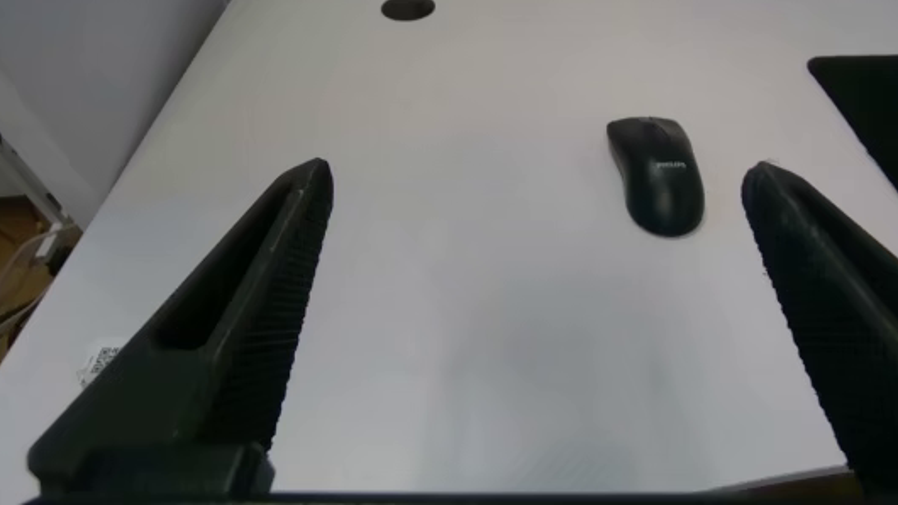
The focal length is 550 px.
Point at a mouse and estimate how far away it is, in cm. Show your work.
Location: (648, 139)
Endpoints: (624, 184), (697, 164)
Apparent size = √((697 − 624)² + (184 − 164)²) = 76 px
Physical size ≈ 5.2 cm
Depth = focal length × physical size ÷ apparent size = 550 × 5.2 ÷ 76 = 37.6 cm
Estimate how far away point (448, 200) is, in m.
0.404
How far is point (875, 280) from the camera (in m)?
0.089
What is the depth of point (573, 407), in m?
0.298
